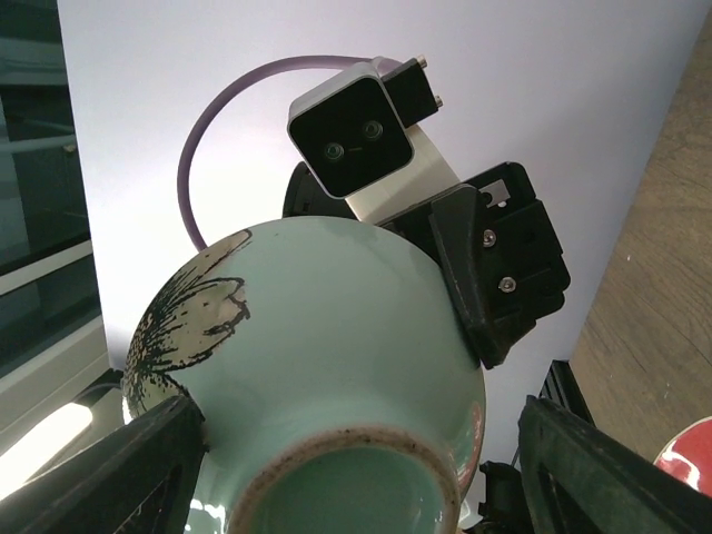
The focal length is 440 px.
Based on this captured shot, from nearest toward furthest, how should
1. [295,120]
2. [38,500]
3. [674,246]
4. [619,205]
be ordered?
[38,500], [295,120], [674,246], [619,205]

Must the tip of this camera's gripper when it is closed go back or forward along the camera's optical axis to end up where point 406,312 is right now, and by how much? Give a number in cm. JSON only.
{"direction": "forward", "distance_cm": 1.7}

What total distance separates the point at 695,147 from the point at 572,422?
53.5cm

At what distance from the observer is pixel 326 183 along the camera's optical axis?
193 mm

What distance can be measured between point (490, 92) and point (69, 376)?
255.5 centimetres

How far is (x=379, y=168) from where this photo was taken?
191mm

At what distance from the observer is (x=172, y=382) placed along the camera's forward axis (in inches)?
4.05

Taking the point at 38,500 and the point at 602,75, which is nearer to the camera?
the point at 38,500

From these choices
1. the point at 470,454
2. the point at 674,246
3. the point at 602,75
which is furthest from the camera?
the point at 602,75

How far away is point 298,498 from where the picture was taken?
0.095 meters

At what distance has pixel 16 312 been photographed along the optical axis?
2254mm

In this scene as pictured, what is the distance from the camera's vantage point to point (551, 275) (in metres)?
0.190

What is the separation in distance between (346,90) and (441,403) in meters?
0.123

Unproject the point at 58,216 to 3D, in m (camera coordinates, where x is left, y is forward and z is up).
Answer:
(1.687, 2.453, 0.289)

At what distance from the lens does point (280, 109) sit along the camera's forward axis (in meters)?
0.683

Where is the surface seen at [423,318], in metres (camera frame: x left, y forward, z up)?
(-0.018, 0.114, -0.014)

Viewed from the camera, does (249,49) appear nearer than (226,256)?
No

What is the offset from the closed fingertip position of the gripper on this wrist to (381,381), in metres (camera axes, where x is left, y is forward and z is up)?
(-0.005, 0.003, 0.009)

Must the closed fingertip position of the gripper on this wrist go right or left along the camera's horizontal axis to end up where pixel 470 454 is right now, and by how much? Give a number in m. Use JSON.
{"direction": "right", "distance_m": 0.030}

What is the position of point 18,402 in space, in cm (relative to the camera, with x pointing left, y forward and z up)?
(156.5, 200.3, -63.1)

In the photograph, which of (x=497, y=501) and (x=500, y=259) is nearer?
(x=500, y=259)

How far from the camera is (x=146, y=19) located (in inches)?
26.86

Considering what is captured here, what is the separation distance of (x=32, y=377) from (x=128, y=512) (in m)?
2.586

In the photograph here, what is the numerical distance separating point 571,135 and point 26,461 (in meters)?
1.053

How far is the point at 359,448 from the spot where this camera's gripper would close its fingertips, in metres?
0.005

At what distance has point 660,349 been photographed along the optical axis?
1.506ft

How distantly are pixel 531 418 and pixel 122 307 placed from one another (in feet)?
3.327
